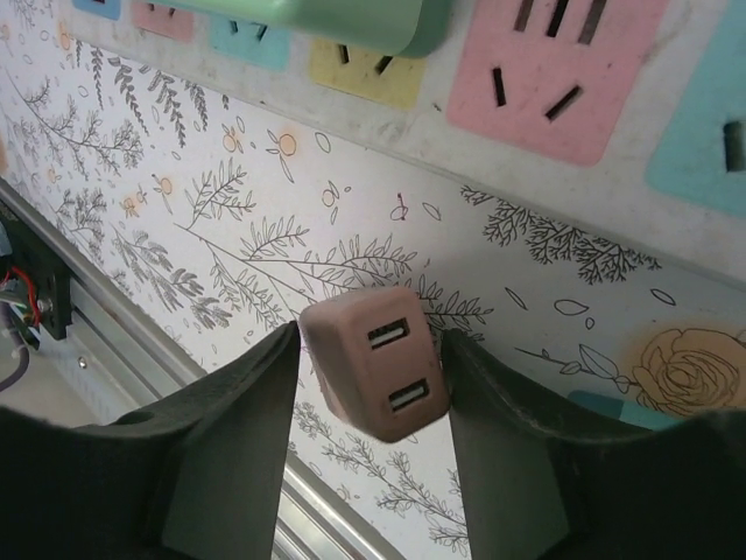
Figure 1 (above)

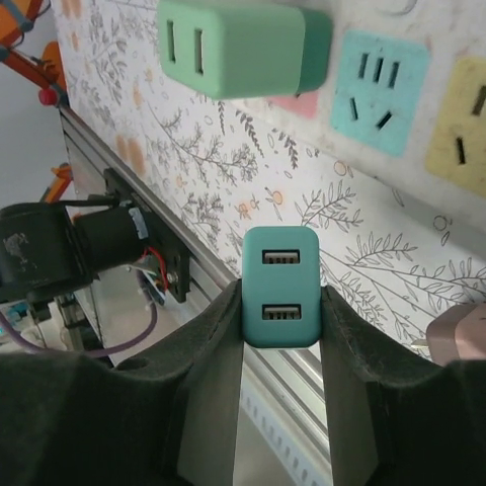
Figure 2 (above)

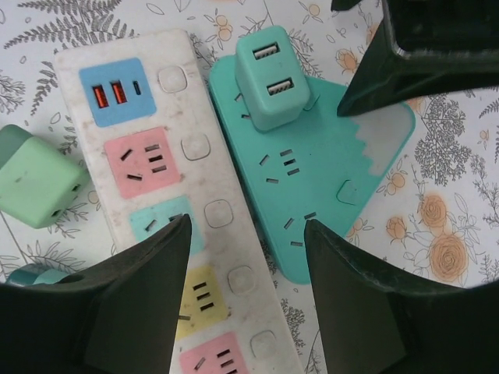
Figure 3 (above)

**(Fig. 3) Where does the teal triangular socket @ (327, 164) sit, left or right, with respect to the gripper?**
Should be right.

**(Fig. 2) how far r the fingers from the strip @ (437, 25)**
9.8 centimetres, roughly.

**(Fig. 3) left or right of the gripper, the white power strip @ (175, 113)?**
Left, no doubt.

